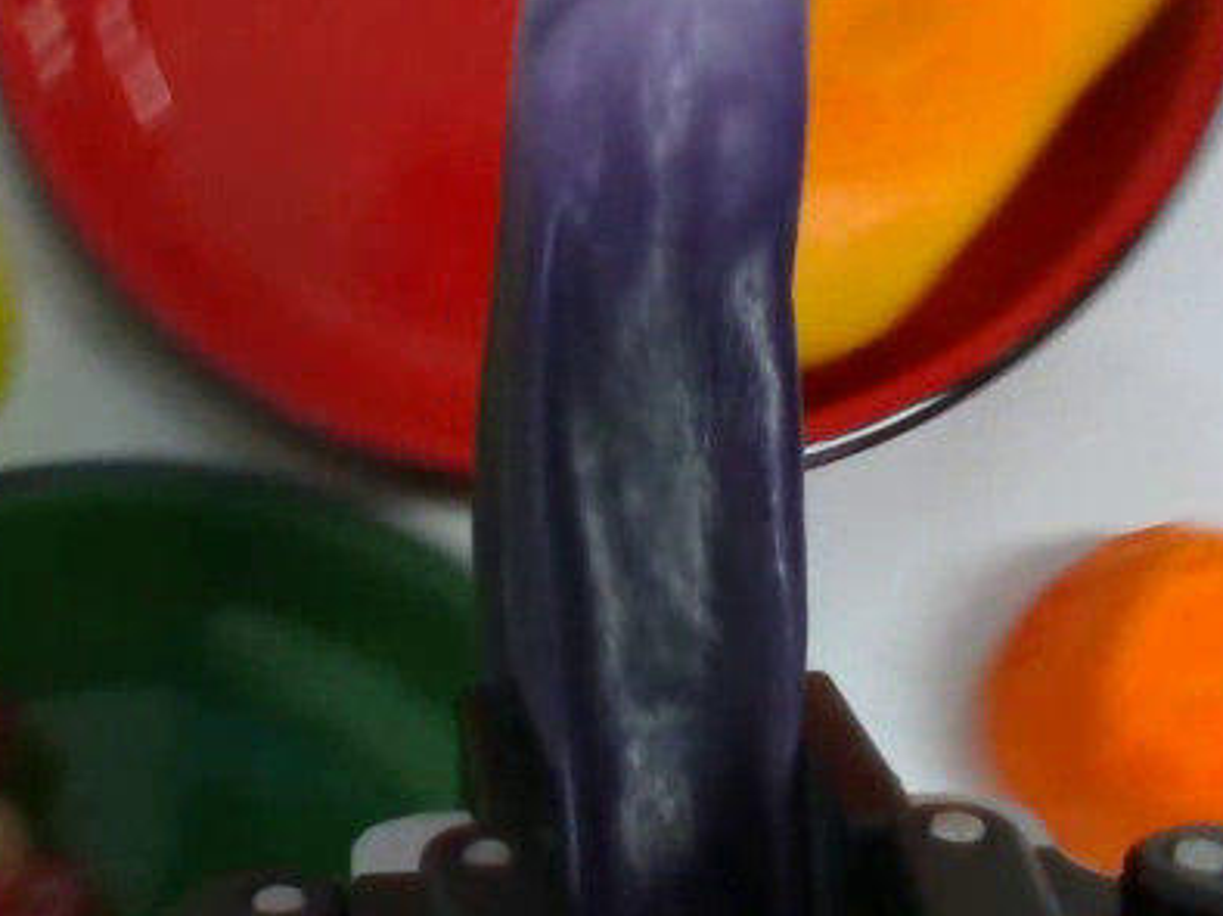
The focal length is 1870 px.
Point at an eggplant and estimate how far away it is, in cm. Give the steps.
Location: (647, 541)
Edge pixels: (480, 456), (799, 448)
Apparent span = √((799 - 480)² + (456 - 448)²) = 319 px
Actual span ≈ 3.0 cm
Distance from the camera = focal length × actual span / apparent span = 1870 × 3.0 / 319 = 17.6 cm
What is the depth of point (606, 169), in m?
0.167
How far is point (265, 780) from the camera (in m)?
0.347
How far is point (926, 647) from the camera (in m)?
0.351
